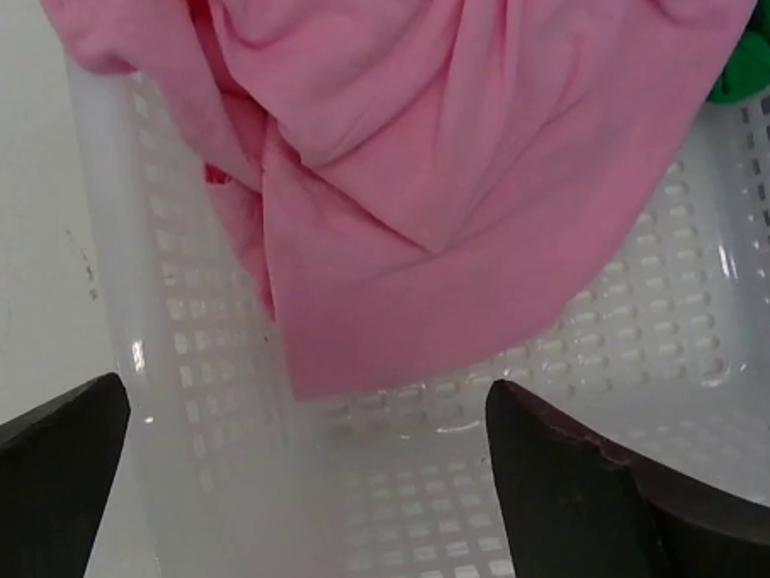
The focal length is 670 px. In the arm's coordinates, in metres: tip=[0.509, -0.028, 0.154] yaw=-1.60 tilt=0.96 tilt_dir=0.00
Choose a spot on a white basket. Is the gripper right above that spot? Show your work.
White basket: pixel (328, 534)
Where the gripper would land: (324, 385)
Offset right in the image: about 0.002 m
Offset up in the image: about -0.050 m
Image right, in the arm's axes = (cos(yaw), sin(yaw)) = (cos(-1.60), sin(-1.60)) = (-0.029, -1.000)
Image up, in the arm's axes = (-sin(yaw), cos(yaw)) = (1.000, -0.029)
Move = offset right * image right + offset up * image up = 0.002 * (-0.029, -1.000) + (-0.050) * (1.000, -0.029) = (-0.050, -0.001) m
Goal = tip + move = (0.509, -0.028) + (-0.050, -0.001) = (0.459, -0.029) m
Distance to move = sqrt((-0.050)^2 + (-0.001)^2) = 0.050 m
Lined up (within 0.02 m)? 0.050 >= 0.02, so no
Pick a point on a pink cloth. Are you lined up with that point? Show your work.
Pink cloth: pixel (446, 99)
Where the gripper would land: (324, 385)
Offset right in the image: about 0.039 m
Offset up in the image: about 0.091 m
Image right, in the arm's axes = (cos(yaw), sin(yaw)) = (cos(-1.60), sin(-1.60)) = (-0.029, -1.000)
Image up, in the arm's axes = (-sin(yaw), cos(yaw)) = (1.000, -0.029)
Move = offset right * image right + offset up * image up = 0.039 * (-0.029, -1.000) + 0.091 * (1.000, -0.029) = (0.090, -0.042) m
Goal = tip + move = (0.509, -0.028) + (0.090, -0.042) = (0.599, -0.070) m
Distance to move = sqrt(0.090^2 + (-0.042)^2) = 0.099 m
Lined up (within 0.02 m)? 0.099 >= 0.02, so no
